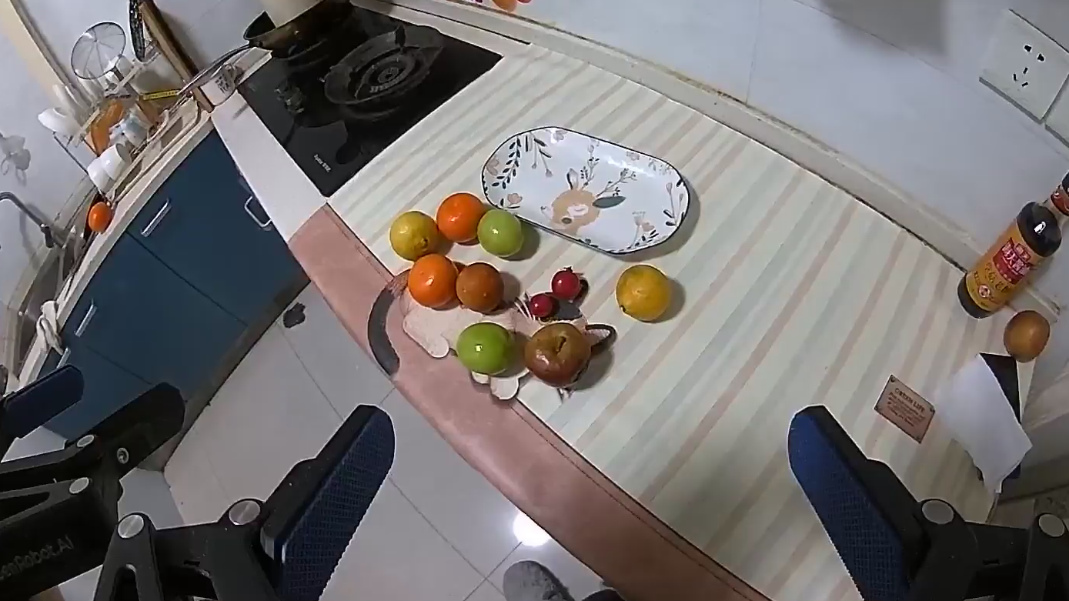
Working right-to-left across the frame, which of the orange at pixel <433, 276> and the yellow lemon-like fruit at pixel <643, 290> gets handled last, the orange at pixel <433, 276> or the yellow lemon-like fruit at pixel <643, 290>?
the orange
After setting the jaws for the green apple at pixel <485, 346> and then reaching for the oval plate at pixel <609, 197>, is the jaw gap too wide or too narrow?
too narrow
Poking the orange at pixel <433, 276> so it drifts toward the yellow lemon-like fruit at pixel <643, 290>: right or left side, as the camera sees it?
left
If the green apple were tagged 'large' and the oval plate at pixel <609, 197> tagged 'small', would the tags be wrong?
yes
